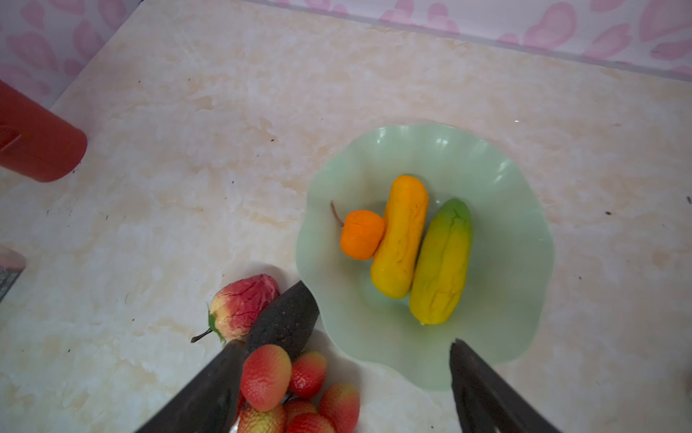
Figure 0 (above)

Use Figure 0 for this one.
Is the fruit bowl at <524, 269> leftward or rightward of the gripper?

Right.

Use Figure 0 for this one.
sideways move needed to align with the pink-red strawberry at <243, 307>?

0.093 metres to the left.

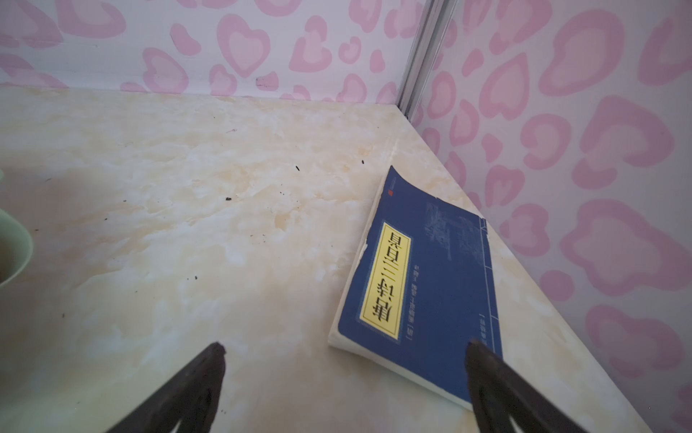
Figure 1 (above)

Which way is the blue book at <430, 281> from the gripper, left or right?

Right.

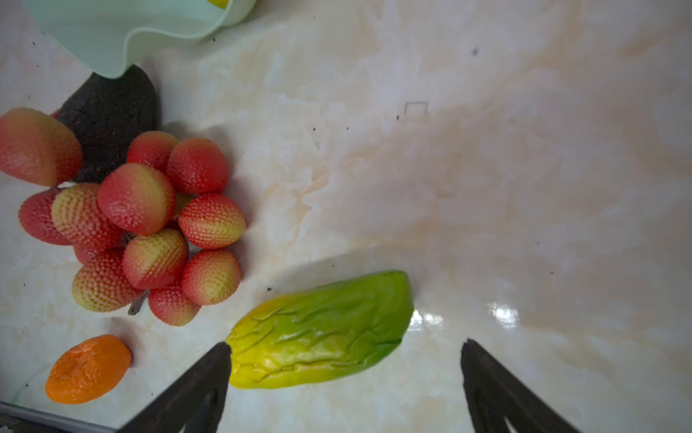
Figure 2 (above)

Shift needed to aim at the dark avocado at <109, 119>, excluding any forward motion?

0.161 metres to the left, 0.068 metres up.

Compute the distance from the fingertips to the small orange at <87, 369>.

0.248 metres.

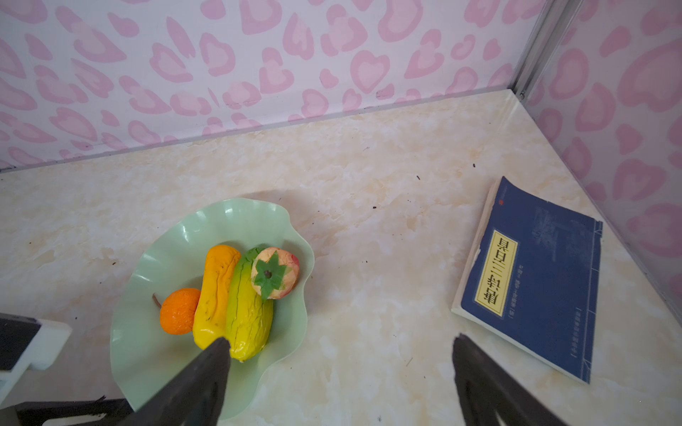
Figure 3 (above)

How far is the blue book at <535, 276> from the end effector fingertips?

0.286 metres.

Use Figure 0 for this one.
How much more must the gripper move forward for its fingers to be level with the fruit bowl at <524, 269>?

0.106 metres.

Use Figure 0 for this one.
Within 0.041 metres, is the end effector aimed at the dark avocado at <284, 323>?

No.

